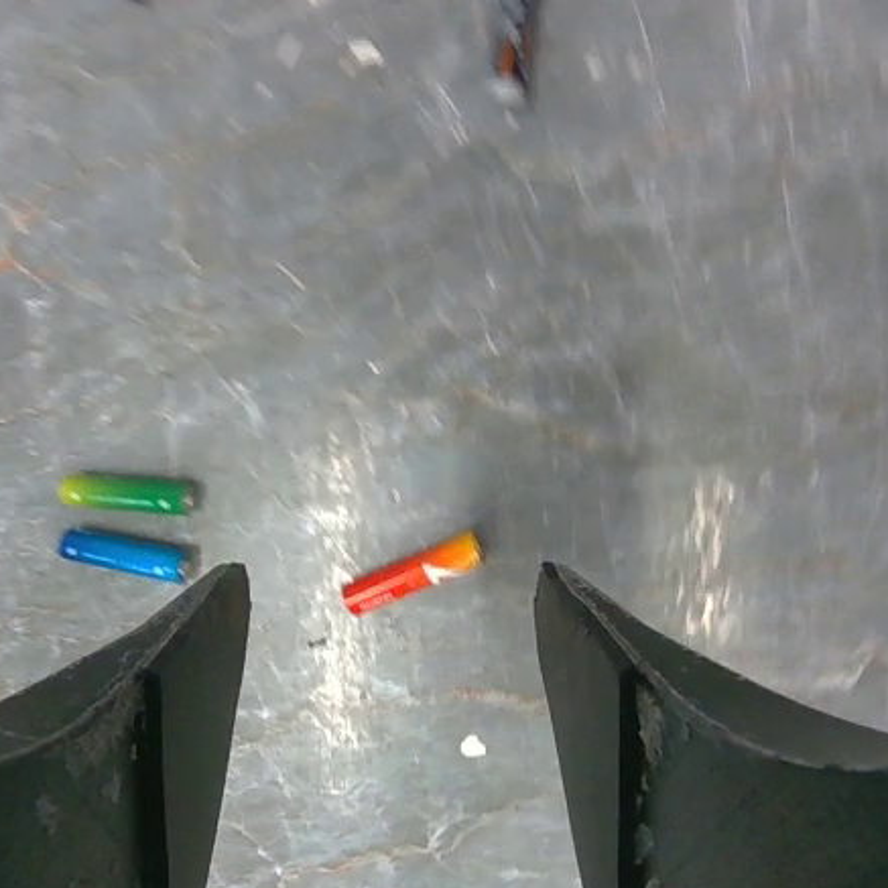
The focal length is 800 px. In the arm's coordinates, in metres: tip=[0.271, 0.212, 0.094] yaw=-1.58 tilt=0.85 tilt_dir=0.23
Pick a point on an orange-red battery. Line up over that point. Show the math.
Orange-red battery: pixel (456, 557)
Going straight down, the gripper lands at: (460, 536)
Error right in the picture ≈ -0.001 m
Error up in the picture ≈ -0.006 m
Picture right, in the arm's axes = (cos(yaw), sin(yaw)) = (cos(-1.58), sin(-1.58)) = (-0.009, -1.000)
Picture up, in the arm's axes = (-sin(yaw), cos(yaw)) = (1.000, -0.009)
Move = error right × picture right + error up × picture up = -0.001 × (-0.009, -1.000) + (-0.006) × (1.000, -0.009) = (-0.006, 0.001) m
Goal = tip + move = (0.271, 0.212) + (-0.006, 0.001) = (0.265, 0.213) m
Distance to move = √((-0.006)² + 0.001²) = 0.006 m
Already lined up (within 0.02 m)? 0.006 < 0.02, so yes
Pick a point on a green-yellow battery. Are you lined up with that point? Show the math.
Green-yellow battery: pixel (122, 492)
Going straight down, the gripper lands at: (460, 536)
Error right in the picture ≈ -0.104 m
Error up in the picture ≈ 0.011 m
Picture right, in the arm's axes = (cos(yaw), sin(yaw)) = (cos(-1.58), sin(-1.58)) = (-0.009, -1.000)
Picture up, in the arm's axes = (-sin(yaw), cos(yaw)) = (1.000, -0.009)
Move = error right × picture right + error up × picture up = -0.104 × (-0.009, -1.000) + 0.011 × (1.000, -0.009) = (0.012, 0.104) m
Goal = tip + move = (0.271, 0.212) + (0.012, 0.104) = (0.283, 0.316) m
Distance to move = √(0.012² + 0.104²) = 0.105 m
Lined up (within 0.02 m)? 0.105 ≥ 0.02, so no
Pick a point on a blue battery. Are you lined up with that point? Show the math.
Blue battery: pixel (141, 557)
Going straight down, the gripper lands at: (460, 536)
Error right in the picture ≈ -0.099 m
Error up in the picture ≈ -0.009 m
Picture right, in the arm's axes = (cos(yaw), sin(yaw)) = (cos(-1.58), sin(-1.58)) = (-0.009, -1.000)
Picture up, in the arm's axes = (-sin(yaw), cos(yaw)) = (1.000, -0.009)
Move = error right × picture right + error up × picture up = -0.099 × (-0.009, -1.000) + (-0.009) × (1.000, -0.009) = (-0.008, 0.099) m
Goal = tip + move = (0.271, 0.212) + (-0.008, 0.099) = (0.263, 0.311) m
Distance to move = √((-0.008)² + 0.099²) = 0.099 m
Lined up (within 0.02 m)? 0.099 ≥ 0.02, so no
